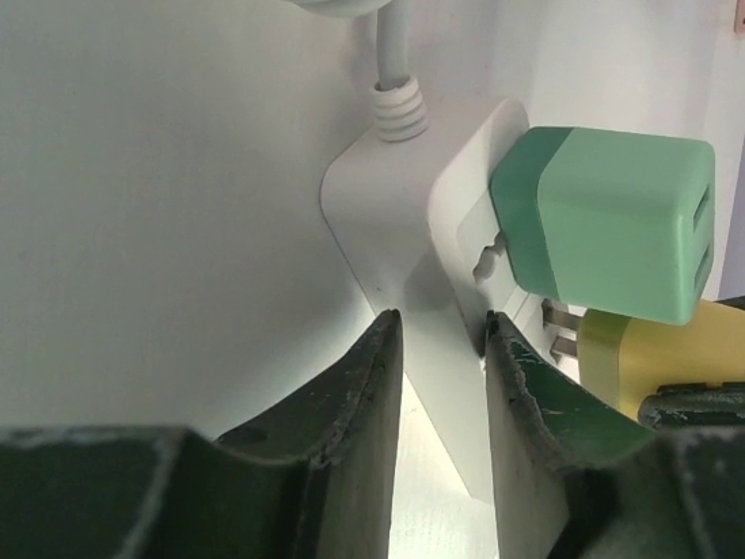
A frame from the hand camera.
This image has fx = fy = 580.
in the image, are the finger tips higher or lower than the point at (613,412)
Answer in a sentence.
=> In the image, the finger tips appear higher than the point at (613,412).
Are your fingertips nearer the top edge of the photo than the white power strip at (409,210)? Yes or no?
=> No.
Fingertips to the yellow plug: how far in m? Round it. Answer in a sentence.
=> The gap between the jaw tips and the yellow plug is about 0.05 m.
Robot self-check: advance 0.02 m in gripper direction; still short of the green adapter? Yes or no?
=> No
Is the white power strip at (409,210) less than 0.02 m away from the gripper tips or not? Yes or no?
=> No
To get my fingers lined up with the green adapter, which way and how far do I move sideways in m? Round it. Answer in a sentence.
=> With respect to the gripper tips, the lateral displacement of the green adapter is 0.03 m right.
